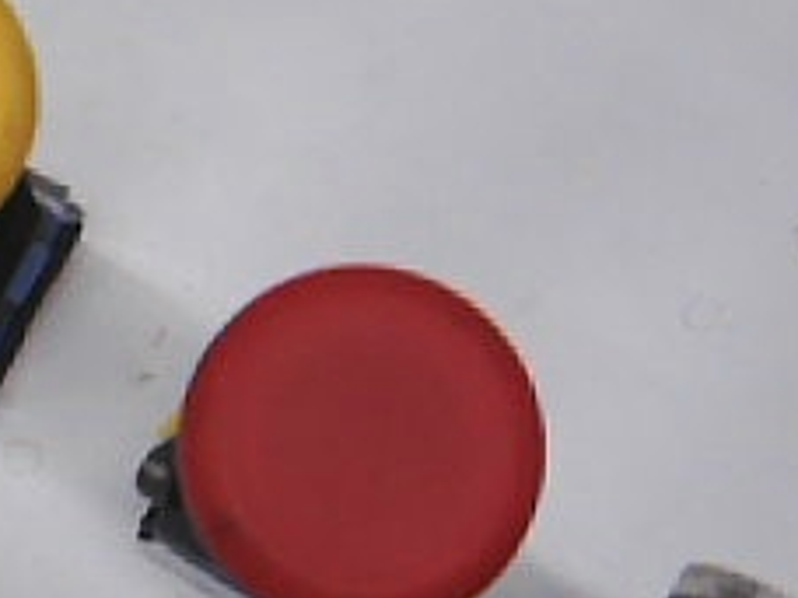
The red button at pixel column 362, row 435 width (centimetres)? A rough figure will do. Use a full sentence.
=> In reality, the red button at pixel column 362, row 435 is 4 cm wide.
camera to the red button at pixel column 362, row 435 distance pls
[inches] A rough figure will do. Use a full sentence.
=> The z-distance from the camera to the red button at pixel column 362, row 435 is 7 in.
